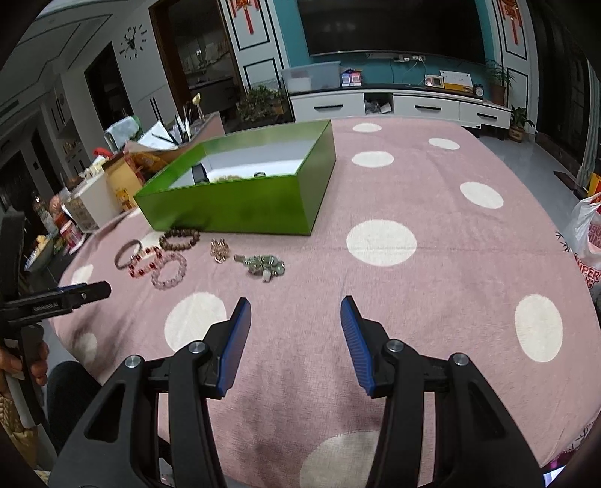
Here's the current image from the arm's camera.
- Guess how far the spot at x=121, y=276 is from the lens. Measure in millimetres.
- I'd say 269 millimetres.
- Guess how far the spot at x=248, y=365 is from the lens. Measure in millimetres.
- I'd say 158 millimetres.
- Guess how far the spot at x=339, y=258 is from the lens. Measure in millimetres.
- I'd say 221 millimetres.
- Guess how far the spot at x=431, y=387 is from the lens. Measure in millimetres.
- I'd say 61 millimetres.
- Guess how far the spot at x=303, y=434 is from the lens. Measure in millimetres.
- I'd say 113 millimetres.
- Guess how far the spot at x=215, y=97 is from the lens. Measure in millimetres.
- I'd say 2953 millimetres.
